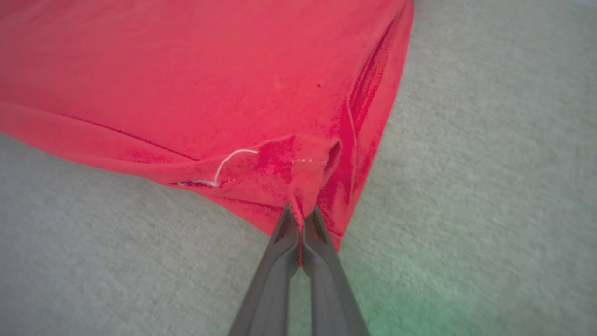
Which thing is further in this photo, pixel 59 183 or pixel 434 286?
pixel 59 183

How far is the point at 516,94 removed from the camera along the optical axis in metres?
0.127

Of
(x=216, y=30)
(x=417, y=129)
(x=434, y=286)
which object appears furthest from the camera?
(x=216, y=30)

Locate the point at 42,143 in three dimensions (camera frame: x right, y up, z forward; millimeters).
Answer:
(-158, 15, 135)

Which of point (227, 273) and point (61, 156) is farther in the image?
point (61, 156)

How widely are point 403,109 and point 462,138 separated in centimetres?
3.4

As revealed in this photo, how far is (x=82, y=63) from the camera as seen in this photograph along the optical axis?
0.513 feet

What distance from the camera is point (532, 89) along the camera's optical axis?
129mm

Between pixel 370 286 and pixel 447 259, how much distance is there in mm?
36

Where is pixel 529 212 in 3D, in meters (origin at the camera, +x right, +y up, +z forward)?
(0.109, -0.021, 0.103)

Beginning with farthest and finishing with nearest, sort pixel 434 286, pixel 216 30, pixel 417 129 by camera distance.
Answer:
pixel 216 30
pixel 417 129
pixel 434 286

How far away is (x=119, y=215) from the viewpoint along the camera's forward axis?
0.121m

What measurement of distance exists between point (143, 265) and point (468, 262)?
5.98 inches

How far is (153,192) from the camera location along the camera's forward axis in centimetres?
12.3

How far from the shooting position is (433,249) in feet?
0.333

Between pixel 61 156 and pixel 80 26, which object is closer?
pixel 61 156

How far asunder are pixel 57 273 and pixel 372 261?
0.163 meters

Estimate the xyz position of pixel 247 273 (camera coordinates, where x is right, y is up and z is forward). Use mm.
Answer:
(-23, -49, 106)

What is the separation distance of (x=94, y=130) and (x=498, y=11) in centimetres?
28.7

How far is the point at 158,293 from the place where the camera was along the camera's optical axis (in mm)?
107

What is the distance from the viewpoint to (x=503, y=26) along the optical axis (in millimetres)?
154

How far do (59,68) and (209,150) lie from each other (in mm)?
145

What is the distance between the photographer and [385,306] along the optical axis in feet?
0.317
